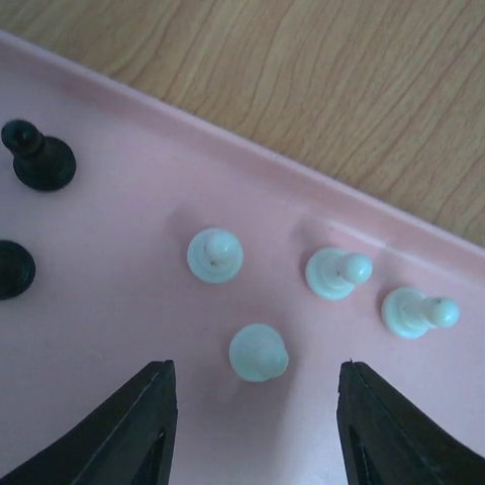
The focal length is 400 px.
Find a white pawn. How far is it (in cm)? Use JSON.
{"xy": [408, 312], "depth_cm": 11.6}
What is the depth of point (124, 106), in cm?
11.2
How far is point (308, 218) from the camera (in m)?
0.12
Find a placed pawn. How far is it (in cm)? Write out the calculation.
Pixel: (42, 159)
Opposite edges: (1, 138), (71, 178)
Span in pixels = √((71 - 1)² + (178 - 138)²) = 81 px
Real span ≈ 2.1 cm
Depth = focal length · real span / span in pixels = 400 · 2.1 / 81 = 10.4 cm
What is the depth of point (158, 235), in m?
0.12
